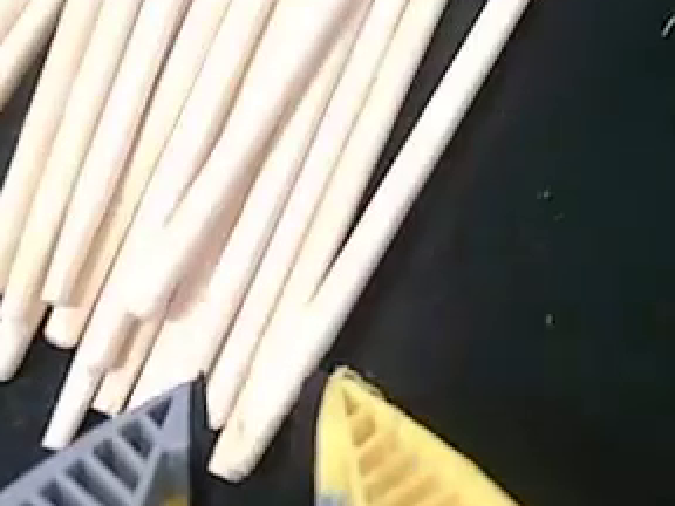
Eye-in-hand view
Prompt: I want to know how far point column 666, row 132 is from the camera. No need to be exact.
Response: 0.16 metres

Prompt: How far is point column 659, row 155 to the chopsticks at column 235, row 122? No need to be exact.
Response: 0.06 metres

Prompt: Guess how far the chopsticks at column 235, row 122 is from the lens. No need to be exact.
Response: 0.16 metres

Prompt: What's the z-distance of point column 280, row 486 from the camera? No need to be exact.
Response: 0.15 metres

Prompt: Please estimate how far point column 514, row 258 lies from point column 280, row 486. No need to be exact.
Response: 0.05 metres

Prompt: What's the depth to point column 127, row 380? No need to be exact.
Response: 0.15 metres

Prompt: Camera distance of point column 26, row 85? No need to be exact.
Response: 0.17 metres

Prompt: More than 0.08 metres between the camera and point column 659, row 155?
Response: yep

